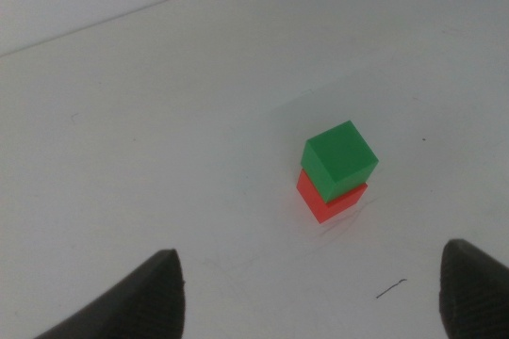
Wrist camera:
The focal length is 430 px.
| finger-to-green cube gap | 26 cm |
